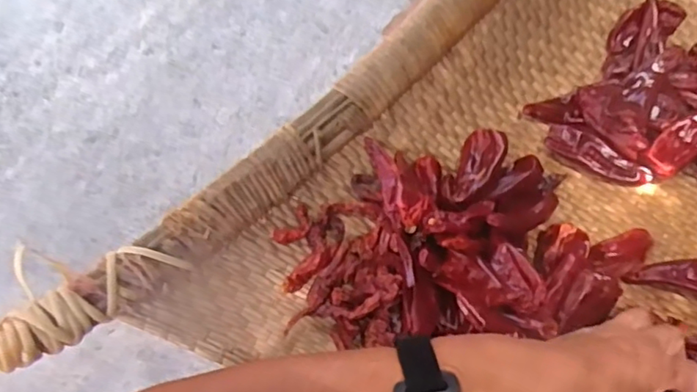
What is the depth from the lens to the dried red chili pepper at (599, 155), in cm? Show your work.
Edge pixels: (548, 130), (651, 182)
Actual size parallel to the image plane ≈ 10.1 cm
Size in pixels = √((651 - 548)² + (182 - 130)²) = 115 px
Focal length ≈ 580 px
Distance = focal length · actual size / size in pixels = 580 · 10.1 / 115 = 50.9 cm
